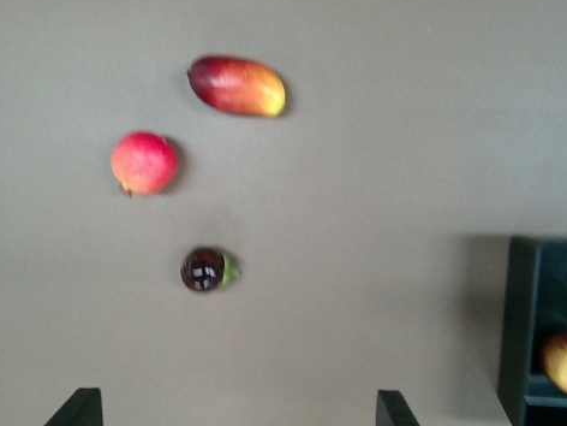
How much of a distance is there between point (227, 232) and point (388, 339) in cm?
25.9

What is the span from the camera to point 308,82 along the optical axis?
600 mm

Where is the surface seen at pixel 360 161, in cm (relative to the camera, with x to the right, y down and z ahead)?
(9.8, -6.5, 60.2)

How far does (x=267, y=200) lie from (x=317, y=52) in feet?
0.644

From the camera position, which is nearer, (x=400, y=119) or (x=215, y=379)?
(x=400, y=119)

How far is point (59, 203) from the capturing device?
0.651 meters

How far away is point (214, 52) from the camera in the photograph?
60.9 centimetres

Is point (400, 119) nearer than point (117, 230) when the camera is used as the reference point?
Yes

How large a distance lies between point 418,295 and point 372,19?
1.152 ft

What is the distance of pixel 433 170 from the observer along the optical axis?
1.949 ft

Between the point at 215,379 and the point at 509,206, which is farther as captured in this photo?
the point at 215,379

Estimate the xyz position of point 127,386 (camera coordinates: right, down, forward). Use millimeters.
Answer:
(-230, 256, 665)

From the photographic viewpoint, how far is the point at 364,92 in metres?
0.594

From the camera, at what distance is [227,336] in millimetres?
642

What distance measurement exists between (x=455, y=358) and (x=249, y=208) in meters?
0.337

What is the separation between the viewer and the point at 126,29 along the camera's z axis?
618 mm

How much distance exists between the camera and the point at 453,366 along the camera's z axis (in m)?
0.613

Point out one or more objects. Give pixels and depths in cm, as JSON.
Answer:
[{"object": "box", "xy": [517, 330], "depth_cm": 54.3}]
